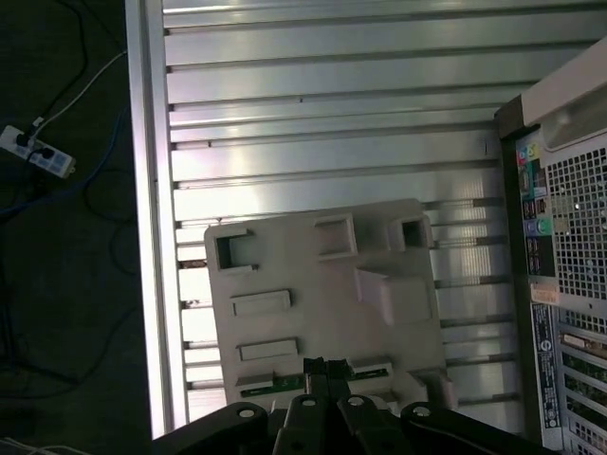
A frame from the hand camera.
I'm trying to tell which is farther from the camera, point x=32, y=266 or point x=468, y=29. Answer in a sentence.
That's point x=32, y=266.
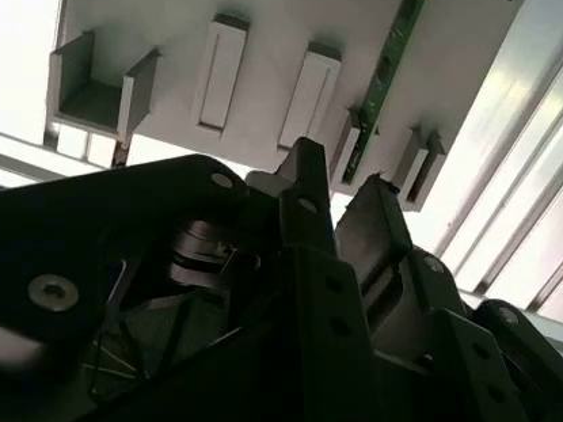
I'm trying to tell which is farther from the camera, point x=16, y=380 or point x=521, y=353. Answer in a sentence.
That's point x=521, y=353.
